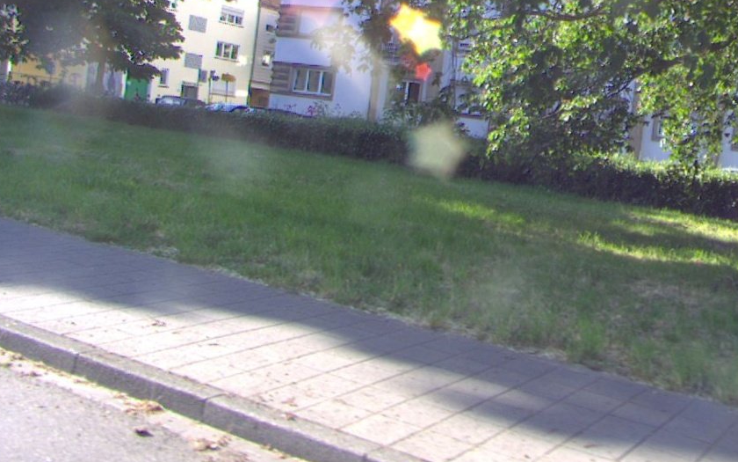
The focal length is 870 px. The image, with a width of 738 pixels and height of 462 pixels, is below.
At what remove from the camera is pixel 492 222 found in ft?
46.3

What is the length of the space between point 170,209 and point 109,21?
3200 cm

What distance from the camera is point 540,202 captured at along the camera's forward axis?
19626 mm

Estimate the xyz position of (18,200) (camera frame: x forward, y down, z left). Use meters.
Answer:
(10.25, -0.35, 3.68)

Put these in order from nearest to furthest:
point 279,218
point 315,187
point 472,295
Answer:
point 472,295 → point 279,218 → point 315,187

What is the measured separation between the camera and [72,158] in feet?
54.1

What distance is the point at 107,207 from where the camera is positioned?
1048 cm

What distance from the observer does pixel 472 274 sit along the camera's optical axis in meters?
8.21

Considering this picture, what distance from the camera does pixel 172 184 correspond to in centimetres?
1342

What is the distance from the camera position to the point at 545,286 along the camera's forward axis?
26.3 ft

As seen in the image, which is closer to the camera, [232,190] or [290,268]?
[290,268]

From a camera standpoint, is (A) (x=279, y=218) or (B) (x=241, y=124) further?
(B) (x=241, y=124)

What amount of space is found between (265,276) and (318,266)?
50cm

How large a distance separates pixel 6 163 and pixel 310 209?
187 inches

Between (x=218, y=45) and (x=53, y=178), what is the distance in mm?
61119

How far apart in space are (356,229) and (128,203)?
261 centimetres

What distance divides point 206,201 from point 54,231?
131 inches

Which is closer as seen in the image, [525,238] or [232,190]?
[525,238]

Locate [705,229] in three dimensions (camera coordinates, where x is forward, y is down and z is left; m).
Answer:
(18.31, 0.01, -7.40)

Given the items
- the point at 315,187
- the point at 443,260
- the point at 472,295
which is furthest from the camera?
the point at 315,187

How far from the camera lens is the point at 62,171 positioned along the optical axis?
1386 centimetres

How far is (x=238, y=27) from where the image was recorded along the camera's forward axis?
7277 centimetres

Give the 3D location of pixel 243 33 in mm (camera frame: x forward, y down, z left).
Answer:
(73355, -15546, 10003)
